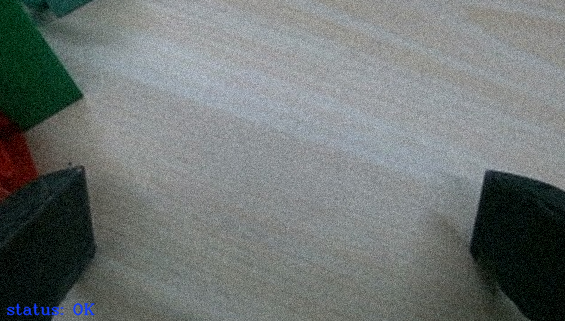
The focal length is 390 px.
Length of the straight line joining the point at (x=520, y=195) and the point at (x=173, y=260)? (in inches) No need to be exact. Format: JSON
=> {"value_in": 3}
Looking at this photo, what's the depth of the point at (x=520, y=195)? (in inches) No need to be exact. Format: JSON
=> {"value_in": 3}
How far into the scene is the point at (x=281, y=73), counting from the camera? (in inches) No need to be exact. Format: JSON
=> {"value_in": 5}
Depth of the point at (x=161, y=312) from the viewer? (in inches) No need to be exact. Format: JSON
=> {"value_in": 4}
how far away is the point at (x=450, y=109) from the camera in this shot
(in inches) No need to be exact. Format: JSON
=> {"value_in": 5}
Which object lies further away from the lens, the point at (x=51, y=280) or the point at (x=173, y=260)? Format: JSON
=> {"value": "point at (x=173, y=260)"}
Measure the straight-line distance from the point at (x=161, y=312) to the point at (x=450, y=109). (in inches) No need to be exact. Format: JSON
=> {"value_in": 4}
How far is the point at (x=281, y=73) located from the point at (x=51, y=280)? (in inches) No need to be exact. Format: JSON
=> {"value_in": 3}
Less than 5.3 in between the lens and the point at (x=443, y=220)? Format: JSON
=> {"value": true}
